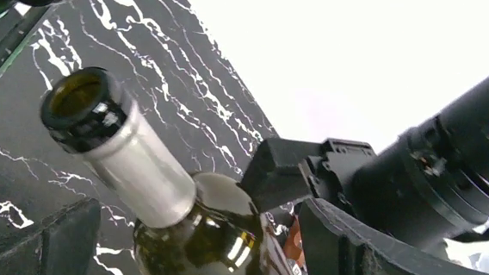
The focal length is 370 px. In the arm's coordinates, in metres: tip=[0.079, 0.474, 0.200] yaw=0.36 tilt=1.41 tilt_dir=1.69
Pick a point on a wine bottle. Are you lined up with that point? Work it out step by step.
Wine bottle: at (210, 258)
Spot straight below the gripper: (175, 210)
Gap right in the image: about 0.028 m
Gap up in the image: about -0.016 m
Image right, in the arm's axes = (cos(yaw), sin(yaw)) = (cos(0.36), sin(0.36)) = (0.936, 0.352)
Image up, in the arm's axes = (-sin(yaw), cos(yaw)) = (-0.352, 0.936)
Move = gap right * image right + gap up * image up = 0.028 * (0.936, 0.352) + (-0.016) * (-0.352, 0.936) = (0.032, -0.005) m
New position = tip + move = (0.079, 0.474) + (0.032, -0.005) = (0.111, 0.469) m
Length of the move = sqrt(0.032^2 + (-0.005)^2) = 0.032 m
Lined up (within 0.02 m)? 0.032 >= 0.02, so no
